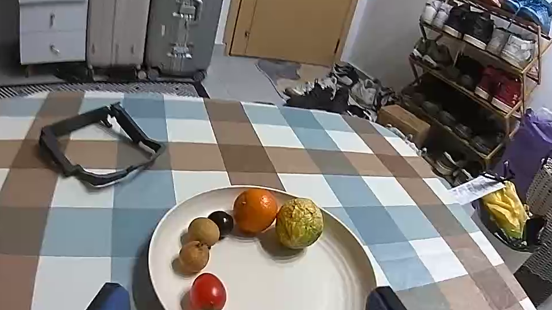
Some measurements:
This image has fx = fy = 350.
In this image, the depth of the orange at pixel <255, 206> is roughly 0.325 meters.
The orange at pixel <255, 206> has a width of 0.040 meters.
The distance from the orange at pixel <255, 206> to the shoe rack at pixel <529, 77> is 1.626 meters.
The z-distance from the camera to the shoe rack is 1.164 meters.
